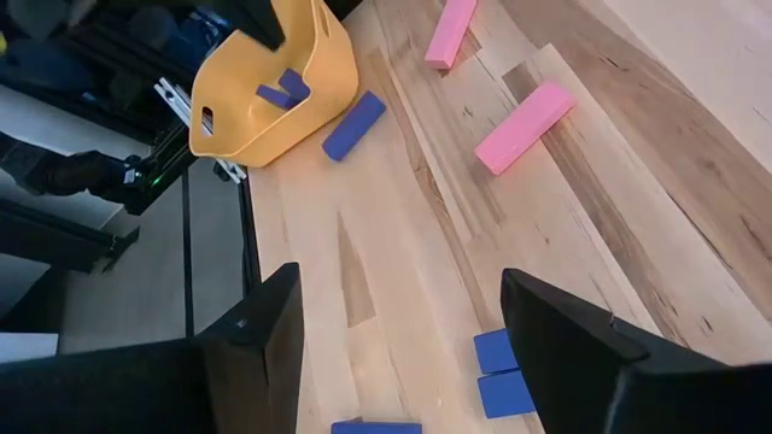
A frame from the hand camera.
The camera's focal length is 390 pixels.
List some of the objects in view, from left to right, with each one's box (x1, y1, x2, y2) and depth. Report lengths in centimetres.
yellow plastic basket: [189, 0, 358, 168]; 50.4 cm
blue block: [257, 84, 300, 110]; 46.6 cm
blue block: [279, 69, 310, 101]; 47.1 cm
blue block: [323, 90, 386, 162]; 38.9 cm
pink block: [425, 0, 476, 69]; 35.3 cm
blue block: [474, 329, 519, 374]; 25.3 cm
pink block: [475, 82, 575, 175]; 27.9 cm
blue block: [478, 370, 536, 418]; 24.3 cm

